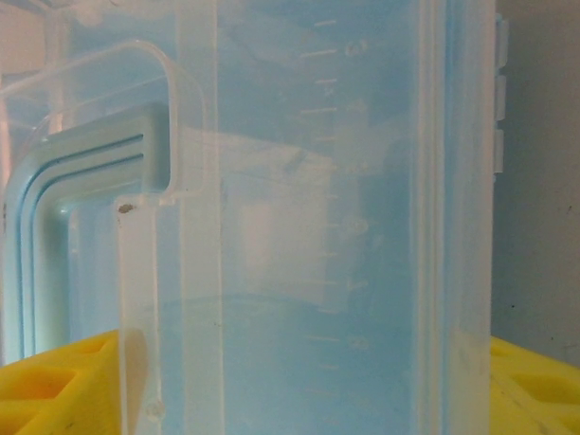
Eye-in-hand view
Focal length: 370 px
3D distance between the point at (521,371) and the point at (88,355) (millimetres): 87
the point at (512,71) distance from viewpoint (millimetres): 131
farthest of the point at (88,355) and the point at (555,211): point at (555,211)
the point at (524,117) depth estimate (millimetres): 127
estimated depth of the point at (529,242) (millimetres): 127
